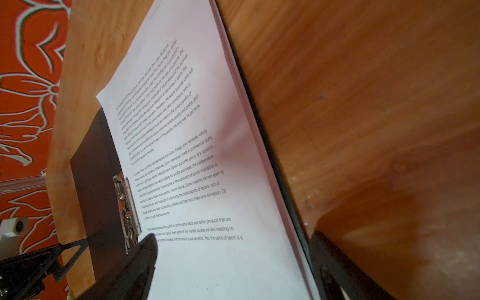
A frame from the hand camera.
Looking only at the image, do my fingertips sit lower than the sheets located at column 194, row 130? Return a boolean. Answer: True
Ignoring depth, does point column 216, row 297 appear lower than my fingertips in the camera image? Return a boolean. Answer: True
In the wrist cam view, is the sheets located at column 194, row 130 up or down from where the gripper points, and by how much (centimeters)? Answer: Up 3.5 centimeters
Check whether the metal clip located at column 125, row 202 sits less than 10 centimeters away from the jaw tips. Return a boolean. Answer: False
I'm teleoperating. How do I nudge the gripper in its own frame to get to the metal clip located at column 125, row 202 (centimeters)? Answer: Left 14.8 centimeters, down 8.4 centimeters, forward 11.5 centimeters
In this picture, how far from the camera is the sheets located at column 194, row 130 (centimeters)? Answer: 14.1 centimeters
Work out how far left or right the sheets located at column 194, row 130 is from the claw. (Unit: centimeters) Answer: Left 3.2 centimeters
